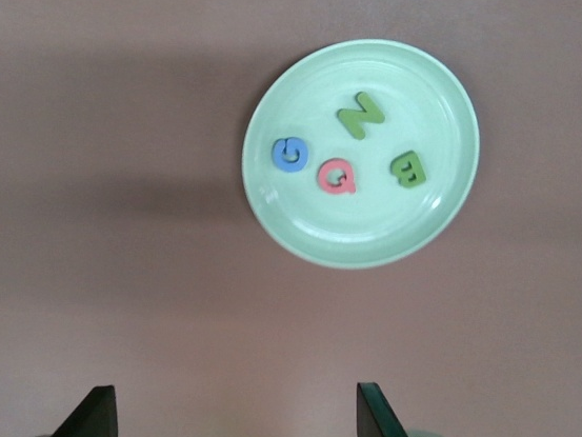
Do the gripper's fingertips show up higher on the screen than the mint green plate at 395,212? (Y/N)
N

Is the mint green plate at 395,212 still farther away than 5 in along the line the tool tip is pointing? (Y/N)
Y

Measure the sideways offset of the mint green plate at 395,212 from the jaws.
right 13.7 cm

